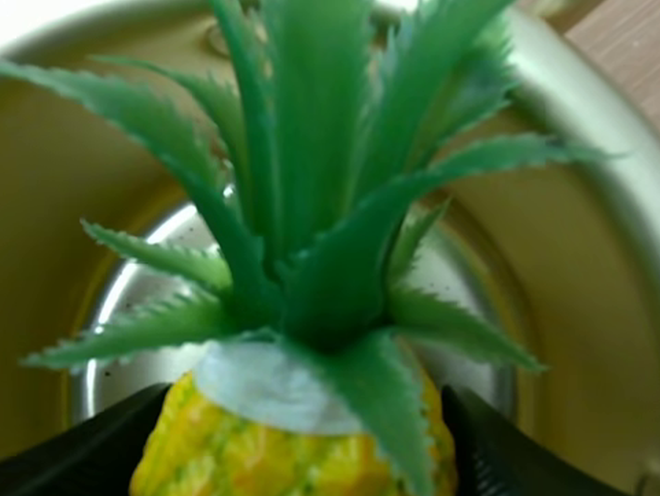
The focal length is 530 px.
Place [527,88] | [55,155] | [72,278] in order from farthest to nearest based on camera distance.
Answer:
[72,278] > [55,155] > [527,88]

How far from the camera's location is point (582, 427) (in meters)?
0.102

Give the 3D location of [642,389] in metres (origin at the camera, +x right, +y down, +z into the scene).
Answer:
(0.050, 0.023, 0.080)

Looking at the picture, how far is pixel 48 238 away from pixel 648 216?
126 mm

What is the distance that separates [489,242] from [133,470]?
0.091 meters

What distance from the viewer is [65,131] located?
0.377 ft

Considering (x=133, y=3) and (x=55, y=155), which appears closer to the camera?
(x=133, y=3)

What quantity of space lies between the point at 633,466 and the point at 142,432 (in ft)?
0.288

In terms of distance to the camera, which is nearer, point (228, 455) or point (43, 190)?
point (228, 455)

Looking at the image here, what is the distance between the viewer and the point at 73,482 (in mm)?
81

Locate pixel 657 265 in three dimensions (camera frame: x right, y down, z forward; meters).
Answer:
(0.045, 0.002, 0.070)

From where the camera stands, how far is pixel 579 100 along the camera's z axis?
0.071 meters

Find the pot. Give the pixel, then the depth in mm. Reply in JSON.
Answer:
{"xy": [642, 286], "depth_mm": 74}

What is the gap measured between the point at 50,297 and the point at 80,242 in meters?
0.016

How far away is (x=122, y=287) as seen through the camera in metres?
0.151

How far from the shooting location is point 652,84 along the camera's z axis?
0.141 meters

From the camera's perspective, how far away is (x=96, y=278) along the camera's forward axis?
14.8cm

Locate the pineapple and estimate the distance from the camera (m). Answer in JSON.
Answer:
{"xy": [288, 495], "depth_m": 0.072}

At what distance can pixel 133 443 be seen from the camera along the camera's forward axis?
98 millimetres
